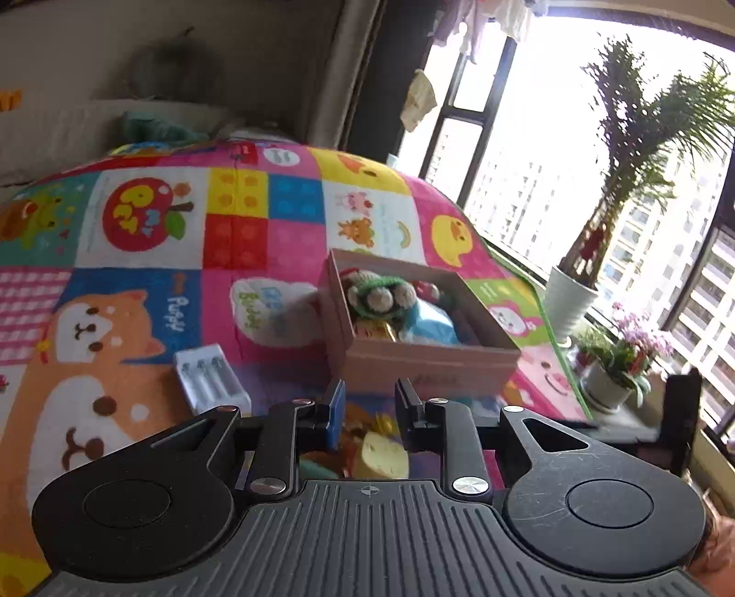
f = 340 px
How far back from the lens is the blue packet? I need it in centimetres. 39.0 cm
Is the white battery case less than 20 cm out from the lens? no
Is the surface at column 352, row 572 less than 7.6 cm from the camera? yes
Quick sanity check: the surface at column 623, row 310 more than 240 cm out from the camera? no
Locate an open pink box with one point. column 414, row 368
